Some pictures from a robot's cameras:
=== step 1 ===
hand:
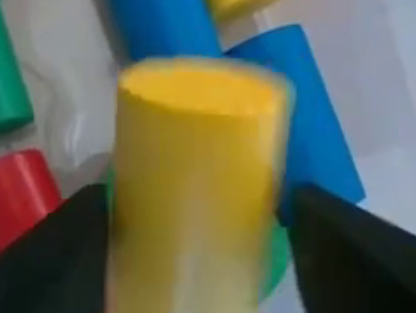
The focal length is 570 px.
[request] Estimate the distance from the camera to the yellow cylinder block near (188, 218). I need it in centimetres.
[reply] 8.6
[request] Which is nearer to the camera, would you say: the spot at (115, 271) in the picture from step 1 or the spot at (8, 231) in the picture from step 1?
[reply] spot at (115, 271) in the picture from step 1
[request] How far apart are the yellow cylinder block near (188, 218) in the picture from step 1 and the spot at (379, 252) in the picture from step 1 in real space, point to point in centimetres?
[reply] 2.7
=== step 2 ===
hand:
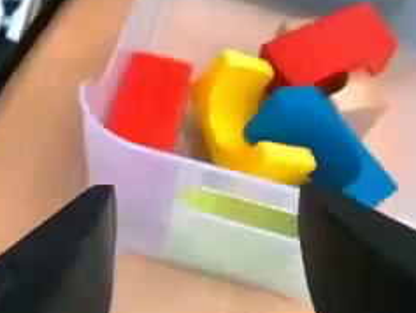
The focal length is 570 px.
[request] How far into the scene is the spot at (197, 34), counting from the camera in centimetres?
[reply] 31.9
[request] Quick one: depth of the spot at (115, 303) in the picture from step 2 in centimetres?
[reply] 22.6
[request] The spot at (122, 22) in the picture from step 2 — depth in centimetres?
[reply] 32.4
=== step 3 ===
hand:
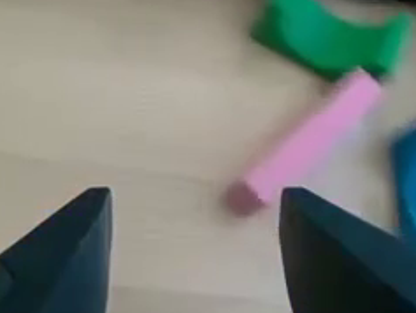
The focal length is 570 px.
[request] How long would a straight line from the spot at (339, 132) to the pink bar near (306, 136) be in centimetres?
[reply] 1.4
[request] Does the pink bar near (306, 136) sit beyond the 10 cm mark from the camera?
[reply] yes
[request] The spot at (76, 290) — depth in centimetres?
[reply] 7.3
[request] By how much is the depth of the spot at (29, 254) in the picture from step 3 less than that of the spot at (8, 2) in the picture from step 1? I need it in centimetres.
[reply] 11.8
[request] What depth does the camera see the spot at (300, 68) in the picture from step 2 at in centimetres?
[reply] 27.1
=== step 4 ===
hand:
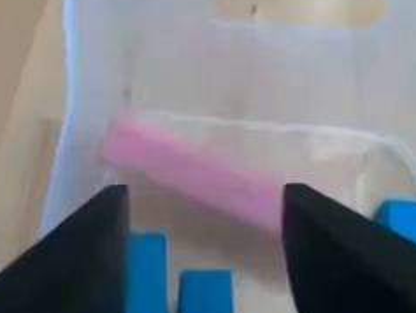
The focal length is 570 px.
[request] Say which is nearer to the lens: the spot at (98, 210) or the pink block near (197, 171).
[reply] spot at (98, 210)
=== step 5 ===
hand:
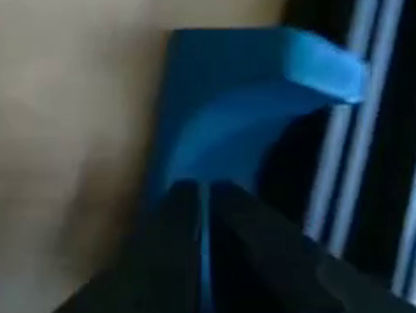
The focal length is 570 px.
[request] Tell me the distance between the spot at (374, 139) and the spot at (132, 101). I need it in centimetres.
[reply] 9.4
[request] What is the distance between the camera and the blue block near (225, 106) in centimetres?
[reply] 11.3
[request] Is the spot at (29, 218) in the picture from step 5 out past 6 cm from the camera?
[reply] yes
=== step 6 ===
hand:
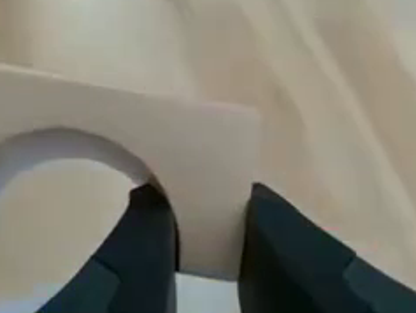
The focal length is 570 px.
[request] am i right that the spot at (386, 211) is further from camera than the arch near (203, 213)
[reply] yes
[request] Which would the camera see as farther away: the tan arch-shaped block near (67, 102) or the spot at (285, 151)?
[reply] spot at (285, 151)
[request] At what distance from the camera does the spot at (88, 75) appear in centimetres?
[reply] 34.0
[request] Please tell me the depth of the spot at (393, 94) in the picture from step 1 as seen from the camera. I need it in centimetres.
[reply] 23.1
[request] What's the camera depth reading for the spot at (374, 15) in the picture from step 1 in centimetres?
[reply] 23.2
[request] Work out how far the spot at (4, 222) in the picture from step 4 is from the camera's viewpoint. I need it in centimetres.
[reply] 20.2
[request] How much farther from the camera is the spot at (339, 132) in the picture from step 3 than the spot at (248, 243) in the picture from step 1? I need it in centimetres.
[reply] 15.2
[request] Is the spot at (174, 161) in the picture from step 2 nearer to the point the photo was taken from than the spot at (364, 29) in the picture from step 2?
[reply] yes
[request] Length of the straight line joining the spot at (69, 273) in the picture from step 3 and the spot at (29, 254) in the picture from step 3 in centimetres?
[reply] 0.8
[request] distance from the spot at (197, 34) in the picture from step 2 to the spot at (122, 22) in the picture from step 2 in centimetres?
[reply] 4.5
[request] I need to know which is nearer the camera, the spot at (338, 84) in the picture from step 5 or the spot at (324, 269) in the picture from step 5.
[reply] spot at (324, 269) in the picture from step 5
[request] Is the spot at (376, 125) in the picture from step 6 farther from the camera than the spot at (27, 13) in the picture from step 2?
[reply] yes
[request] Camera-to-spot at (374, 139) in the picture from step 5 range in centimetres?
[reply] 18.1
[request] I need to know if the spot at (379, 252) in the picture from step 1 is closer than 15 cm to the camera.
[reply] yes
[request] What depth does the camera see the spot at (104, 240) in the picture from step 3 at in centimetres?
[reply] 9.0
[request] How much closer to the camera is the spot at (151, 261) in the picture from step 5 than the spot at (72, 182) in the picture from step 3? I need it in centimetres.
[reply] 16.2
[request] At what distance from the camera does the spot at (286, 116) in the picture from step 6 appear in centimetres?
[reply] 34.3
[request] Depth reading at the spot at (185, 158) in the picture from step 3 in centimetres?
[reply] 24.9
